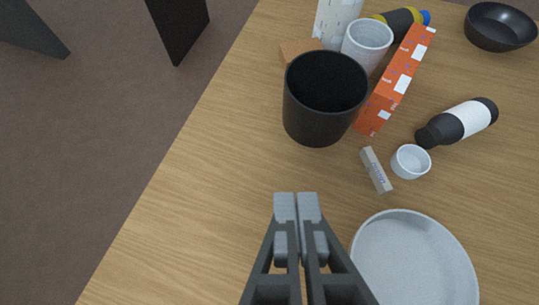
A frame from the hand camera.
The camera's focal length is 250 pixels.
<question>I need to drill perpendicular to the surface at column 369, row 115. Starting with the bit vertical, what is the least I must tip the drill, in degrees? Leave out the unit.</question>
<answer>90</answer>
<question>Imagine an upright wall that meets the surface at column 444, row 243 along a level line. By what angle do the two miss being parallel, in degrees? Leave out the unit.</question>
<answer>11</answer>
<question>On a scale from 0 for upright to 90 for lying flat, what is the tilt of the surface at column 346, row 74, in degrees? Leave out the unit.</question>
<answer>1</answer>
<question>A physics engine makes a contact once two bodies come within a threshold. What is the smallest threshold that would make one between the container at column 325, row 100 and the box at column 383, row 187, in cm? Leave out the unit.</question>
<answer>3.1</answer>
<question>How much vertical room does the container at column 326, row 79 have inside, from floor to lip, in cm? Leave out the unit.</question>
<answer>8.1</answer>
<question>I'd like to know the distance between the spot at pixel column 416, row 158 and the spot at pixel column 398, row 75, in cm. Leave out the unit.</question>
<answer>11.6</answer>
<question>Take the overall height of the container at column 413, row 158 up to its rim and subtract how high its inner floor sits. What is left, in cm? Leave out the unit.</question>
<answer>1.7</answer>
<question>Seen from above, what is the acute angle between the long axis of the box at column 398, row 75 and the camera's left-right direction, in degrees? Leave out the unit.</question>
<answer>57</answer>
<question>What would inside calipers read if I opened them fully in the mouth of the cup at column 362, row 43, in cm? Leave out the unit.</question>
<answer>5.9</answer>
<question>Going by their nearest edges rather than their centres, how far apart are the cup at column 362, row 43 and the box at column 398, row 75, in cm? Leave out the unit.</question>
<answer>1.1</answer>
